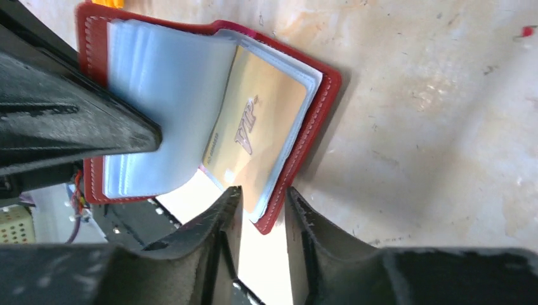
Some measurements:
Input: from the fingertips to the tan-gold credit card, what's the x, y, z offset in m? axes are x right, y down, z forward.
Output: (0.001, -0.050, -0.004)
